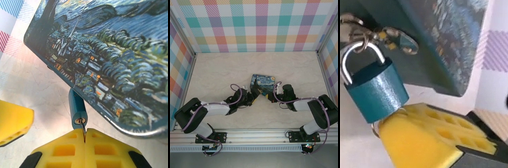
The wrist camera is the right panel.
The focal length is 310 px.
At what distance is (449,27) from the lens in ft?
0.483

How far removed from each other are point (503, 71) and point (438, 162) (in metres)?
0.573

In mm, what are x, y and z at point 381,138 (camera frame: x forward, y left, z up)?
(161, 22, -28)

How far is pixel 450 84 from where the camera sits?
17.0 cm

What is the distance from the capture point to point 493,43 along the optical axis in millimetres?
715

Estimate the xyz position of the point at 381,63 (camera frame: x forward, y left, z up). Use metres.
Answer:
(0.139, 0.019, 0.009)

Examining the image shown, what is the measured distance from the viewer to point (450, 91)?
18.4 cm

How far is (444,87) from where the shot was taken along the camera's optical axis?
17.6cm

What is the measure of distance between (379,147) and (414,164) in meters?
0.124

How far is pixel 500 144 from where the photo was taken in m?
0.194

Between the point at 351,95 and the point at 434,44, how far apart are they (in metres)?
0.044

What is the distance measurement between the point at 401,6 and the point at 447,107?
35.9 cm

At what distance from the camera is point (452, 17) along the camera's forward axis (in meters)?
0.149

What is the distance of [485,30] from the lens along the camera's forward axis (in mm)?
622

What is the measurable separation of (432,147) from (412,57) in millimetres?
45

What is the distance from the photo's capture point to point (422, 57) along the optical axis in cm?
14.4

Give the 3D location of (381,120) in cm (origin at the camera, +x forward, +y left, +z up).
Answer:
(16.3, 2.2, -1.9)

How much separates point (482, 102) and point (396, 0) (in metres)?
0.623
